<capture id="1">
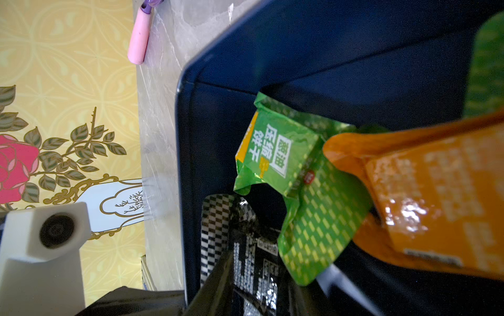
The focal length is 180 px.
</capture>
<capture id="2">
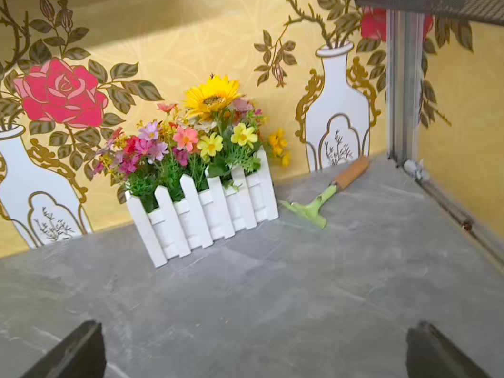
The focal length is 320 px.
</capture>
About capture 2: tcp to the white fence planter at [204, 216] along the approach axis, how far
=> 323 millimetres
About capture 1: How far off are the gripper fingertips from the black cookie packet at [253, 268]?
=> 4 millimetres
